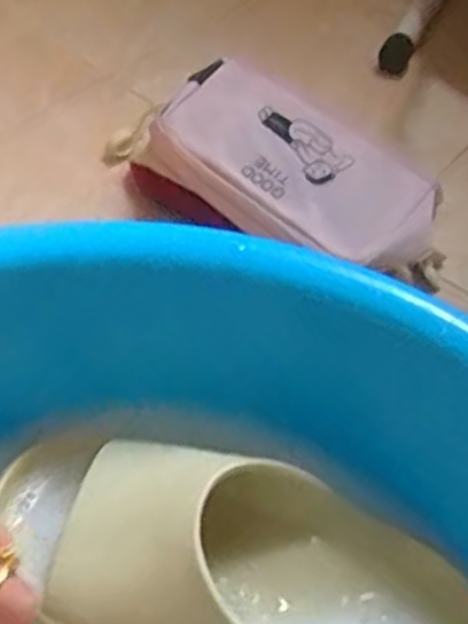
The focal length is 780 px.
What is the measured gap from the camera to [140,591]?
33.0cm

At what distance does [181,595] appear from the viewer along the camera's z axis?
1.060ft

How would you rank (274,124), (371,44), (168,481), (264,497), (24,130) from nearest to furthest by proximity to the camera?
(168,481) → (264,497) → (274,124) → (24,130) → (371,44)

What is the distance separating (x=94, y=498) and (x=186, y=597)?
6.4 cm

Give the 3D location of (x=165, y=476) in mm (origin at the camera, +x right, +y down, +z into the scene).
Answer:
(-29, 71, 354)

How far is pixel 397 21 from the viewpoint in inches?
31.48

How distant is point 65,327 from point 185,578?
0.14 m

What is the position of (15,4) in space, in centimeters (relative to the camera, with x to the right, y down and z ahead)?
(-21.6, -30.5, 76.7)

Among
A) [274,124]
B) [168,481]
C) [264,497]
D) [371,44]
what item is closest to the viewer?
[168,481]

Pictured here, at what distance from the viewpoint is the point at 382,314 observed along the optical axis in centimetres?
34.2

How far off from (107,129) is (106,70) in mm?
95

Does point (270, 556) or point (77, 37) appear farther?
point (77, 37)

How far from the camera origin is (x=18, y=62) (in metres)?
0.72

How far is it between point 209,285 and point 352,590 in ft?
0.50

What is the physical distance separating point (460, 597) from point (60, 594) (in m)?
0.17

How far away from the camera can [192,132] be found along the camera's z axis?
0.58 m

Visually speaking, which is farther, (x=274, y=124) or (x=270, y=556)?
(x=274, y=124)

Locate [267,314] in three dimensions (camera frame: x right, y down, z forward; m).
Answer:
(0.016, 0.001, 0.368)

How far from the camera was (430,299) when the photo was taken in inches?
13.59

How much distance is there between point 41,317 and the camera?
394 mm

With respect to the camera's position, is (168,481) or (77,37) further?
(77,37)

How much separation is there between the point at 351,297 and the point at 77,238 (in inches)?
5.14

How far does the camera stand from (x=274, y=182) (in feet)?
1.81
